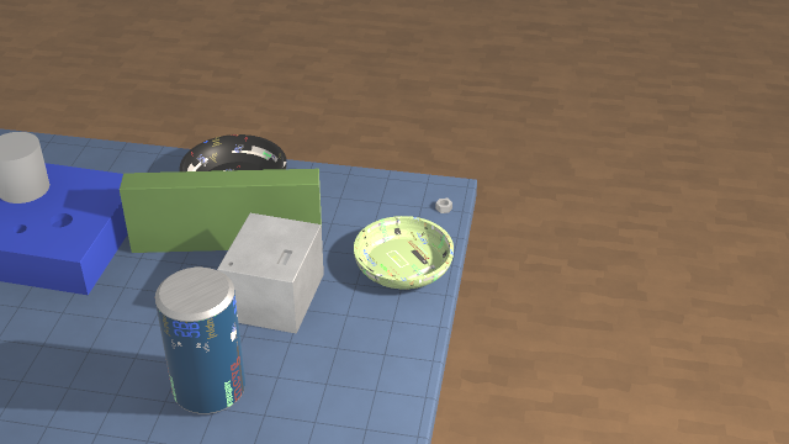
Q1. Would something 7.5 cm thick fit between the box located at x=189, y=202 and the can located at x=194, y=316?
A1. yes

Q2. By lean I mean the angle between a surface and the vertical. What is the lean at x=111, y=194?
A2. about 90°

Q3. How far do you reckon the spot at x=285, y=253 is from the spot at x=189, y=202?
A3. about 12.8 cm

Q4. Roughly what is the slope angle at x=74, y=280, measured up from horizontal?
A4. about 90°

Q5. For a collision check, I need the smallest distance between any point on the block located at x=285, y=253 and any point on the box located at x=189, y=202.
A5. about 2.0 cm

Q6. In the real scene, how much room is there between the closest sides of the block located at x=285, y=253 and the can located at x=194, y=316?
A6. about 5.4 cm

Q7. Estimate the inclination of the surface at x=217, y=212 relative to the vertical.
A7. about 0°

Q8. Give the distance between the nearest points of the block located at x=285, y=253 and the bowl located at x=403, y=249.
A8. about 3.2 cm

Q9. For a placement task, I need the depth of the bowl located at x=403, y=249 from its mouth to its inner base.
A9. about 2.0 cm

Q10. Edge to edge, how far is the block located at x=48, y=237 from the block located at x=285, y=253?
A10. about 14.5 cm

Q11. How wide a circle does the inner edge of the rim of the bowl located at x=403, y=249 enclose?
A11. about 9.5 cm

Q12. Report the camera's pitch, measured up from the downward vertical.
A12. about 51°

